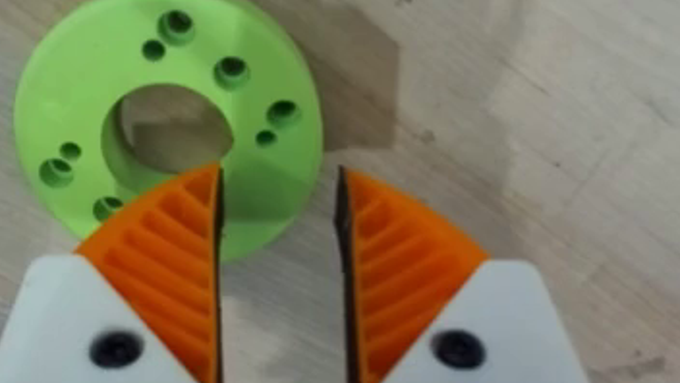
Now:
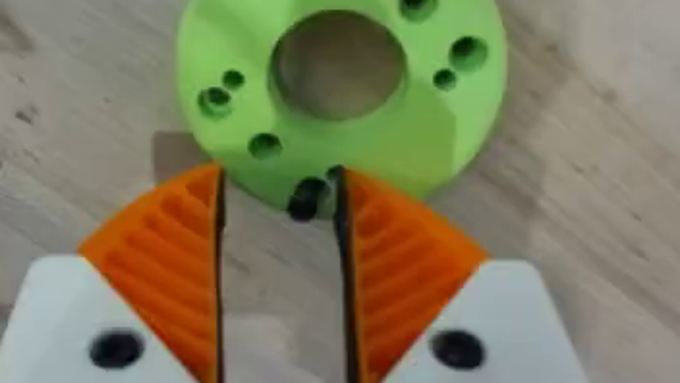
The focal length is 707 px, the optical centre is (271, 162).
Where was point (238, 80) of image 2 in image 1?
[75, 150]
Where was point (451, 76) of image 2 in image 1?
[271, 136]
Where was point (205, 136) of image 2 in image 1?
[54, 202]
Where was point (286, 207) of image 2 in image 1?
hidden
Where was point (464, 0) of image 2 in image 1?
[275, 68]
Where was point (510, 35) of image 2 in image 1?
[327, 92]
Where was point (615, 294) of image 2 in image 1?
hidden
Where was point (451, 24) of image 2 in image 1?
[264, 90]
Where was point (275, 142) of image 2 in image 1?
[121, 201]
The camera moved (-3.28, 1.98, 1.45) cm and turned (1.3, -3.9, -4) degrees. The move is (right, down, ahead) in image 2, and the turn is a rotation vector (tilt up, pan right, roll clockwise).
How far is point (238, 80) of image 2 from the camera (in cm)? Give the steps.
Same point in image 1: (75, 150)
Lens distortion: small
With the camera's turn undone = (75, 150) rotated by (-1.3, 3.9, 4) degrees = (127, 154)
Parallax in x = 127 - 238 = -111 px
Pixels from centre = 127 - 271 = -144 px
Depth = (focal length × move right - pixels from centre × move ahead) / parallax = (707 × (-3.28) - (-144) × 1.45) / (-111) = (-2318.96 - (-208.8)) / (-111) = -2110.16 / (-111) = 19.0 cm
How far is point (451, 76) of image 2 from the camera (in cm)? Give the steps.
Same point in image 1: (271, 136)
Lens distortion: small
With the camera's turn undone = (271, 136) rotated by (-1.3, 3.9, 4) degrees = (320, 154)
Parallax in x = 320 - 451 = -131 px
Pixels from centre = 320 - 271 = 49 px
Depth = (focal length × move right - pixels from centre × move ahead) / parallax = (707 × (-3.28) - 49 × 1.45) / (-131) = (-2318.96 - 71.05) / (-131) = -2390.01 / (-131) = 18.2 cm
